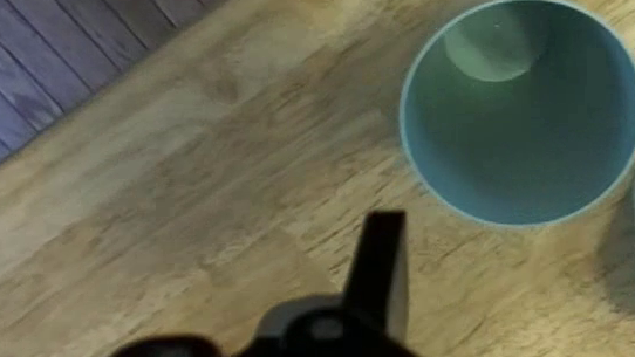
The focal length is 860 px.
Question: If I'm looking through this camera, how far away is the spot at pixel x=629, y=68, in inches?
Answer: ~11.5 inches

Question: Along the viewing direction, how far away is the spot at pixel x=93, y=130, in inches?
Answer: ~18.2 inches

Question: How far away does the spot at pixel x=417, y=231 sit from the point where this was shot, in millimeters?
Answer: ~465 millimeters

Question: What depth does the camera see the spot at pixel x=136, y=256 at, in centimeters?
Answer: ~48.9 centimeters

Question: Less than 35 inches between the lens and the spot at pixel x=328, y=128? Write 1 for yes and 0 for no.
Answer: 1

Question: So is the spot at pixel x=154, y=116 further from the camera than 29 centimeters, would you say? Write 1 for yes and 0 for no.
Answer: 1

